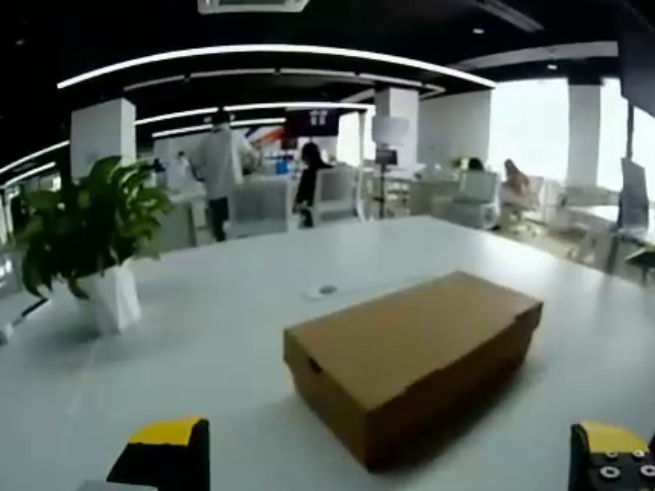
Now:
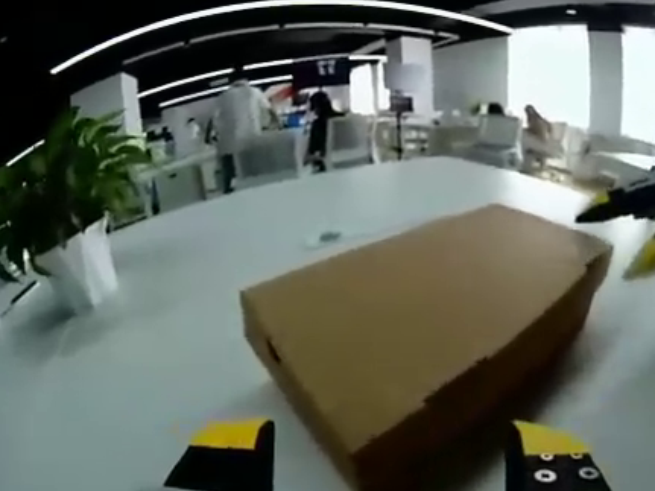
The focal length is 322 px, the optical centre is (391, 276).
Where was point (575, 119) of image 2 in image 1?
[552, 172]
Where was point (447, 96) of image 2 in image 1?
[430, 149]
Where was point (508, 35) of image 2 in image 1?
[491, 89]
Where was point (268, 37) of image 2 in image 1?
[263, 79]
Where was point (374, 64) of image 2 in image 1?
[362, 113]
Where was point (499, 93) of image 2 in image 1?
[480, 147]
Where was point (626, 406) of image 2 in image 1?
[551, 414]
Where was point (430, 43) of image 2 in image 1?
[417, 94]
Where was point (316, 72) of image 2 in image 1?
[308, 122]
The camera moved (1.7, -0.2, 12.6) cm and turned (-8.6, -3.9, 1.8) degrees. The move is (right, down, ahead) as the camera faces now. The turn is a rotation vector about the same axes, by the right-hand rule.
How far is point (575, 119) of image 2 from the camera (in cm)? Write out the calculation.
In image 1: (552, 172)
Lens distortion: too large to triangulate
Depth by eye ≈ 357.7 cm
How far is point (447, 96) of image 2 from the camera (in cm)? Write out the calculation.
In image 1: (430, 149)
Lens distortion: too large to triangulate
Depth by eye ≈ 530.2 cm
